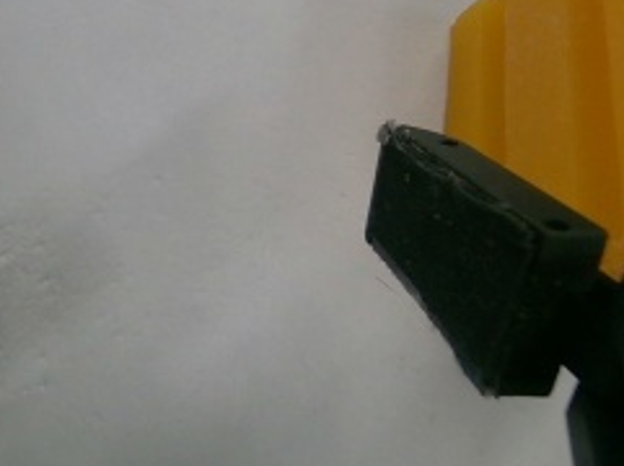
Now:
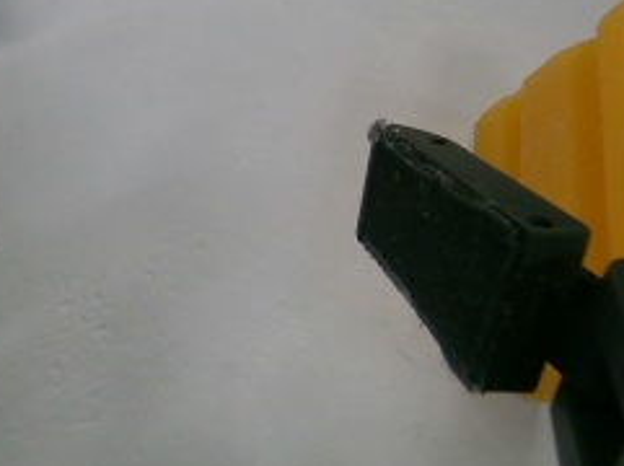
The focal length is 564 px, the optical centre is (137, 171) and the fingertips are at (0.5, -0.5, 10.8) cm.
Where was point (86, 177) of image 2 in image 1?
[21, 106]
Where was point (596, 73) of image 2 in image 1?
out of view
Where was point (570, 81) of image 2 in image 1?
out of view
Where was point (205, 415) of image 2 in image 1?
[171, 367]
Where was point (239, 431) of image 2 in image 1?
[210, 381]
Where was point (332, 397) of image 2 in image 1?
[310, 335]
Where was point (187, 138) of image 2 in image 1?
[137, 55]
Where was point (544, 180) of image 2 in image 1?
[535, 82]
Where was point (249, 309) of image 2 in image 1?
[215, 245]
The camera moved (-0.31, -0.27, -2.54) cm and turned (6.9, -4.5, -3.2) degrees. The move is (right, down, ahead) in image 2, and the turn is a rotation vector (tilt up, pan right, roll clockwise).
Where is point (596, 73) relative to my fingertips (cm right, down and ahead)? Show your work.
In image 1: out of view, so can't triangulate
Depth ~ 16.8 cm
Right of the camera = (x - centre x) * depth / focal length = (596 - 137) * 16.8 / 564 = 13.7 cm
Down from the camera = (y - centre y) * depth / focal length = (73 - 171) * 16.8 / 564 = -2.9 cm
Offset = (right, down, depth) - fingertips = (13.7, -2.9, 16.8) - (0.5, -0.5, 10.8) = (13.2, -2.4, 6.0) cm
Between the fingers? no
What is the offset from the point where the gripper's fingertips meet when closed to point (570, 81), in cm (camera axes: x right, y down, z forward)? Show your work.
In image 1: out of view, so can't triangulate
Depth ~ 17.7 cm
Right of the camera ~ 13.8 cm
Down from the camera ~ -2.9 cm
Offset = (right, down, depth) - fingertips = (13.8, -2.9, 17.7) - (0.5, -0.5, 10.8) = (13.3, -2.4, 6.9) cm
Between the fingers? no
